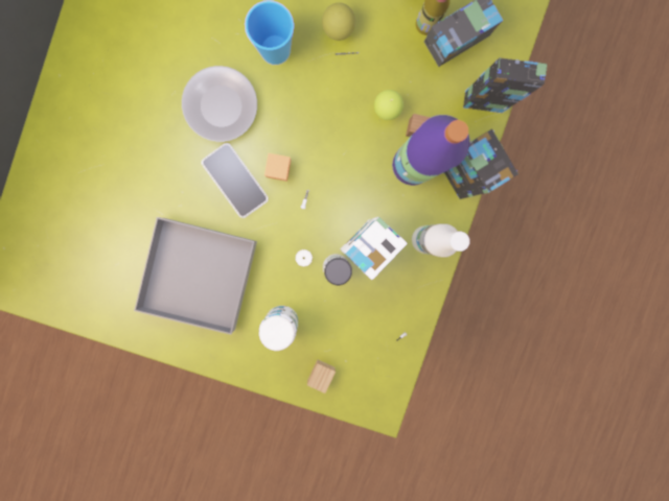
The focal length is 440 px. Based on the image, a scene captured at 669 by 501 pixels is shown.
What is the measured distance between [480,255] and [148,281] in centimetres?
128.6

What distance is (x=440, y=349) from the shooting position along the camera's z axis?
5.795 feet

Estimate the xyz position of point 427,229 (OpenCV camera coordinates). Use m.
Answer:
(0.179, -0.041, 0.845)

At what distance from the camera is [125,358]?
68.10 inches

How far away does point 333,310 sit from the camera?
941 mm

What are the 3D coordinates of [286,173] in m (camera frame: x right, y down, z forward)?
(-0.097, -0.157, 0.892)

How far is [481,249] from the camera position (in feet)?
5.761

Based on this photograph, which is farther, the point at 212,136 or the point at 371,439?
the point at 371,439

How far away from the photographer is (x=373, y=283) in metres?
0.942

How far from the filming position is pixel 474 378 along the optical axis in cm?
177.5

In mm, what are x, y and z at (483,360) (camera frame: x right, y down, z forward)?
(604, 447, 1774)

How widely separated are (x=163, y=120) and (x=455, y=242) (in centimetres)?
64.5

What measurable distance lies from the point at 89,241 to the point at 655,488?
90.18 inches

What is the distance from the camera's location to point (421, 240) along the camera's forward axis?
0.849m

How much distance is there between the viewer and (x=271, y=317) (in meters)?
0.822

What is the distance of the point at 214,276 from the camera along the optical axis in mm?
928

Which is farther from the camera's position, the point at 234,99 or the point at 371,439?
the point at 371,439

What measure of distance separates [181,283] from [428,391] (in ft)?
3.968

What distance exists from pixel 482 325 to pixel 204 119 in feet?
4.424

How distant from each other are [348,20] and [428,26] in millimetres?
164
